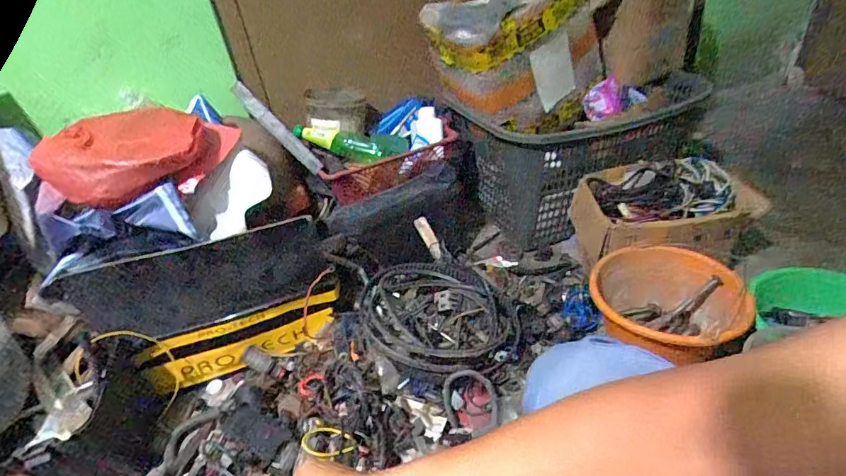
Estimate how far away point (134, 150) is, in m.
0.72
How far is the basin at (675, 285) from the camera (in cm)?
86.3
